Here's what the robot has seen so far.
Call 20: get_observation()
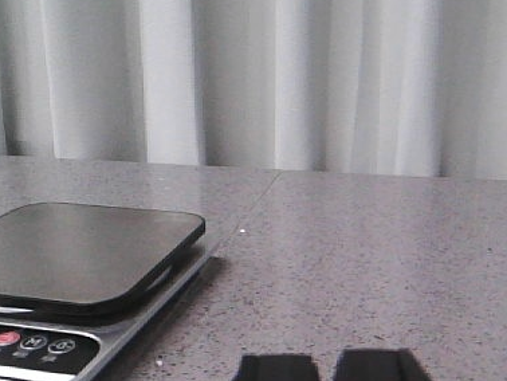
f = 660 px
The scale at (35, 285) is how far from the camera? 35.9 cm
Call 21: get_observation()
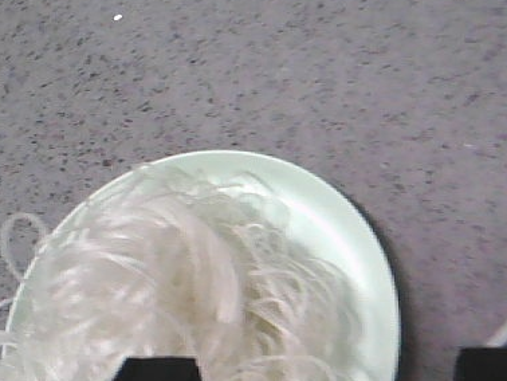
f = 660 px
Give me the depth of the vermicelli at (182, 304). 27.5 cm
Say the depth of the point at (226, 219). 33.8 cm
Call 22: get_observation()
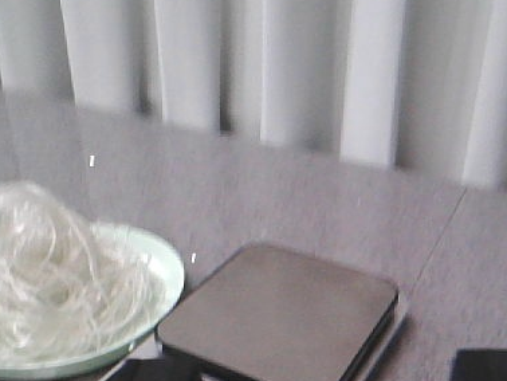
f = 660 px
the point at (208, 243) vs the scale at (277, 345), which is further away the point at (208, 243)
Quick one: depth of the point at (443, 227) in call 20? 54.4 cm
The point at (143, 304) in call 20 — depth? 36.0 cm
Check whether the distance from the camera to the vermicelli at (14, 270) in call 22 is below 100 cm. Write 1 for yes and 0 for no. 1
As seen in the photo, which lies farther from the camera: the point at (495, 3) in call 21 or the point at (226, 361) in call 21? the point at (495, 3) in call 21
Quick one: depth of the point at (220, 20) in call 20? 73.0 cm
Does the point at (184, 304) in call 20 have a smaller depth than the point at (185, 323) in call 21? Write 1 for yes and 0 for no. 0
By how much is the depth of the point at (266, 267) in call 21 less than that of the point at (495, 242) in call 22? 31.0 cm
